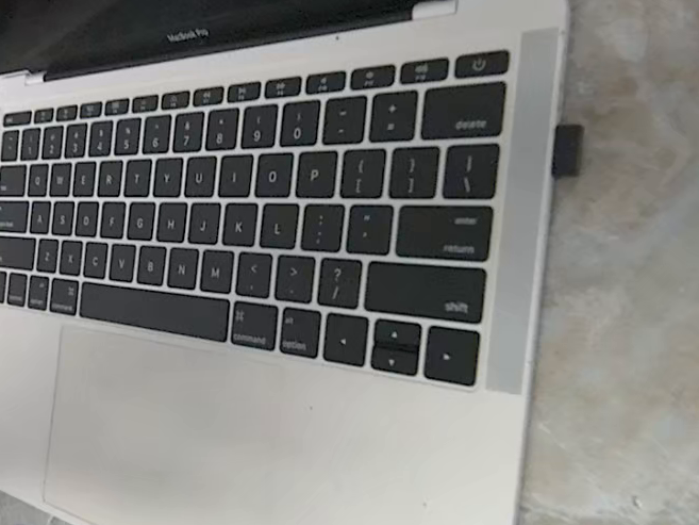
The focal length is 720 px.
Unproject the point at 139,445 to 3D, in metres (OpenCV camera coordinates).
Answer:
(-0.099, 0.080, 0.316)

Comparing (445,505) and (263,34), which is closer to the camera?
(445,505)

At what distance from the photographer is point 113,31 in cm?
33.4

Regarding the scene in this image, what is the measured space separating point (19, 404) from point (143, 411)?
3.70 inches

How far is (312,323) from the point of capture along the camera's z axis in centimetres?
28.0

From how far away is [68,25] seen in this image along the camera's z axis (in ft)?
1.109

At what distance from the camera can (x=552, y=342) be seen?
0.811 feet

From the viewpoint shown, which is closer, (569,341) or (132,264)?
(569,341)

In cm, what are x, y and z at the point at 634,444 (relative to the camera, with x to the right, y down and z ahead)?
(7.9, 5.1, 23.4)

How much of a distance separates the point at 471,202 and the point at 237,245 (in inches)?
3.80

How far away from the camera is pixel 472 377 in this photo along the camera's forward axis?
0.253 metres

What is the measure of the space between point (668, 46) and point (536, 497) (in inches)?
5.26

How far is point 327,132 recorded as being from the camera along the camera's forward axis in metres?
0.285

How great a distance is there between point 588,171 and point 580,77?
0.029 m

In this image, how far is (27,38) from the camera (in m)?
0.354

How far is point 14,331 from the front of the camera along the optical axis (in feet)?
1.206

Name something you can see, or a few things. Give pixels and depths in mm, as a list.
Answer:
- silver laptop (311,494): 273 mm
- tiny black wireless mouse receiver (569,152): 249 mm
